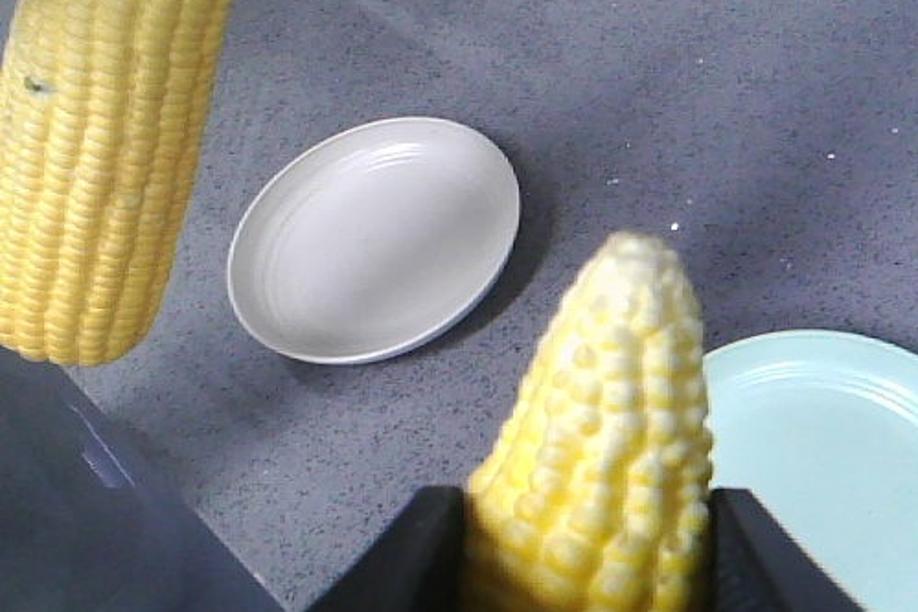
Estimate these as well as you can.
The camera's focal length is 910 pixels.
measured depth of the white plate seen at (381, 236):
24.2 in
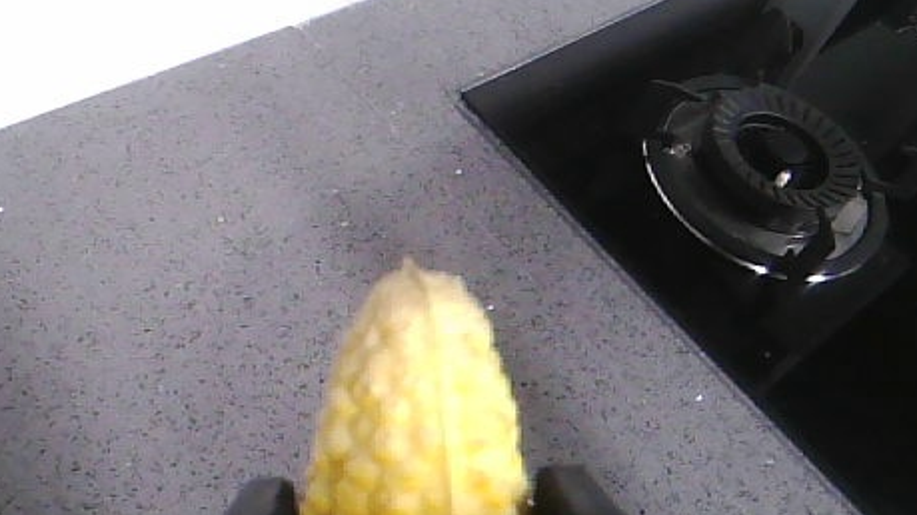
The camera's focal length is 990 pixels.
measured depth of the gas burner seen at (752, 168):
24.8 in
